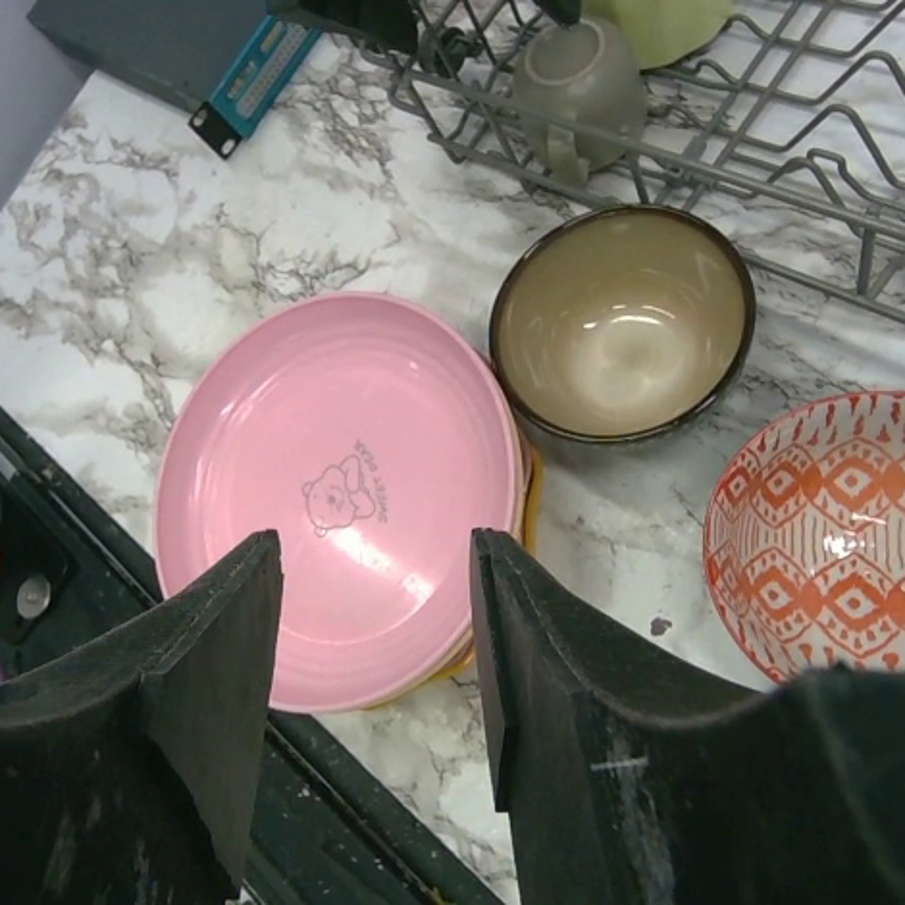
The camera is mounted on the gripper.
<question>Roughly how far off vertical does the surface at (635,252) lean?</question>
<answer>28 deg</answer>
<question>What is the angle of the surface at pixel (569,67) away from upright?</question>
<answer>87 deg</answer>
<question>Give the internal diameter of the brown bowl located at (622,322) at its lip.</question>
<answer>10.3 cm</answer>
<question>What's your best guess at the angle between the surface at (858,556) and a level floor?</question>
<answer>5 deg</answer>
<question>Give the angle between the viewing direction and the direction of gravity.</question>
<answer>28 deg</answer>
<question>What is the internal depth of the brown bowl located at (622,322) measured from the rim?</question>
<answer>4.9 cm</answer>
